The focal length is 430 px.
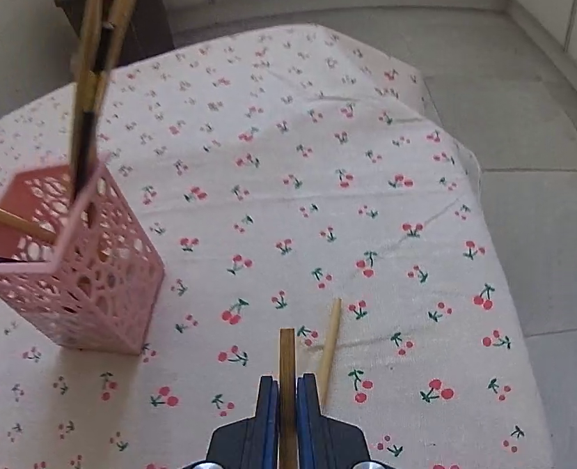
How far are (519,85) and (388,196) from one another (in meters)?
0.75

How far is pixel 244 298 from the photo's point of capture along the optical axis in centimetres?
26.5

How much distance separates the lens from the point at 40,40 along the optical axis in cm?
89.0

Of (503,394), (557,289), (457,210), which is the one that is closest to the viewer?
(503,394)

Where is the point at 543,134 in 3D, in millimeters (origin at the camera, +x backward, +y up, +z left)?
(-716, 209, -492)

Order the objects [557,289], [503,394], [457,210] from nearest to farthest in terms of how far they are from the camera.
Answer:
[503,394] < [457,210] < [557,289]

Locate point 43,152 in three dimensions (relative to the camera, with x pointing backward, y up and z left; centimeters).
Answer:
(-40.4, 9.5, 26.2)

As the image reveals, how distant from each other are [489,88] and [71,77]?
104.9cm

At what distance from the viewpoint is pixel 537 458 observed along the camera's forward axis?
0.18m

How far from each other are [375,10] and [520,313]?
973 millimetres

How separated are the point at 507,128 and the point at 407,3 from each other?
58.9cm

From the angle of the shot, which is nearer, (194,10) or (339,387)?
(339,387)

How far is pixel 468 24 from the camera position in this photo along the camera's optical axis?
1027 mm

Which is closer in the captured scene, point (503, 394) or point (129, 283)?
point (503, 394)

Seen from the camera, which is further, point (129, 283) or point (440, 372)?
point (129, 283)

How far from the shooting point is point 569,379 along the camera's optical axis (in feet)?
1.43

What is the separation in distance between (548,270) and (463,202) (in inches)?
14.02

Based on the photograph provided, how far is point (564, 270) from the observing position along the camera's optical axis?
0.53m

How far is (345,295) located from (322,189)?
0.09 m

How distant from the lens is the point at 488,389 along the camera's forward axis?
0.20 metres

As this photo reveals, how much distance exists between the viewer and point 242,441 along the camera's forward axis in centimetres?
8.6

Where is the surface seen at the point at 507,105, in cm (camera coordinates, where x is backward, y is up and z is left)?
(-77.8, 27.7, -44.7)

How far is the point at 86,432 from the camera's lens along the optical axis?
221 mm
